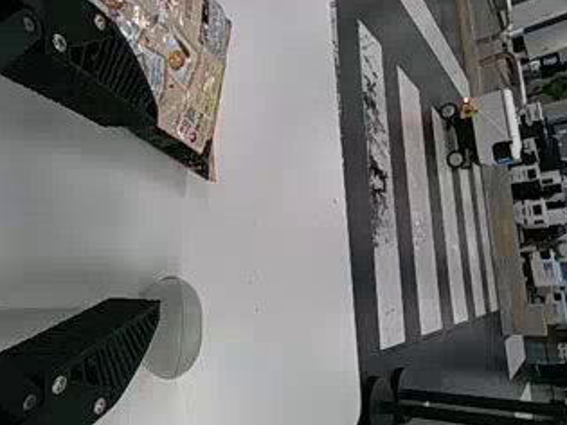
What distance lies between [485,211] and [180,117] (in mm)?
6225

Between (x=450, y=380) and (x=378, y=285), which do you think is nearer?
(x=378, y=285)

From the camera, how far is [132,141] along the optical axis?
0.32 meters

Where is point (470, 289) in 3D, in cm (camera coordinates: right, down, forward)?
(212.5, 86.9, 435.9)

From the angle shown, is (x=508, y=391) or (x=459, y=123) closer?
(x=459, y=123)

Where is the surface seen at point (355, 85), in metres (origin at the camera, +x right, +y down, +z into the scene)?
(0.477, -0.840, 2.563)

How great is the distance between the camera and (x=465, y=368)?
3.74 m

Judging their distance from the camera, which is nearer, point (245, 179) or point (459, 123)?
point (245, 179)

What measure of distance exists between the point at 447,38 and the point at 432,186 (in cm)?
282.0

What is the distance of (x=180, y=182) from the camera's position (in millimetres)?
357

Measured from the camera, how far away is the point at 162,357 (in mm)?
256

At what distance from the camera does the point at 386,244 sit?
2.60 meters

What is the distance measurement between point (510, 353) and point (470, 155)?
351.6cm

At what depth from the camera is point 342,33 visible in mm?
2520

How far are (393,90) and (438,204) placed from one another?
1.25m

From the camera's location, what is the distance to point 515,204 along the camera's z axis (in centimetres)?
811.5

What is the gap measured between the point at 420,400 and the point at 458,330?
1587 millimetres

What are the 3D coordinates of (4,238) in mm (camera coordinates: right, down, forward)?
(-170, 16, 242)

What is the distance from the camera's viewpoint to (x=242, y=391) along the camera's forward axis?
381 millimetres

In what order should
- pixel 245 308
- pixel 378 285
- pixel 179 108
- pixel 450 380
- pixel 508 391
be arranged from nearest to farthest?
pixel 179 108 < pixel 245 308 < pixel 378 285 < pixel 450 380 < pixel 508 391

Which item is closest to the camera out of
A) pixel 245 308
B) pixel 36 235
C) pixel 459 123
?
pixel 36 235

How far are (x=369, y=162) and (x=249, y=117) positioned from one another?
2.24m

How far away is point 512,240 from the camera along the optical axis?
7.13m
